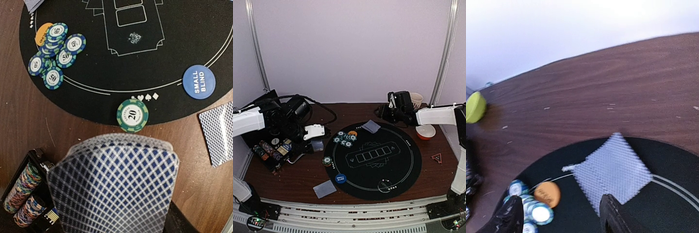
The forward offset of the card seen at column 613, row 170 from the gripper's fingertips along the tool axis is 9.6 centimetres.
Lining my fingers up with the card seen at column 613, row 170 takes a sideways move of 7.2 centimetres right.
